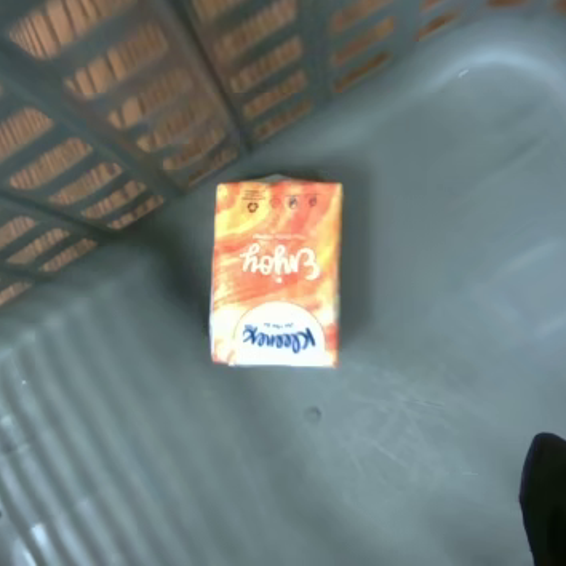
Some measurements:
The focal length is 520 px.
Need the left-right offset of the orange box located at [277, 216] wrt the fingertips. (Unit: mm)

Right 15 mm

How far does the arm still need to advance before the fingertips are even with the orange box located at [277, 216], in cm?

13 cm

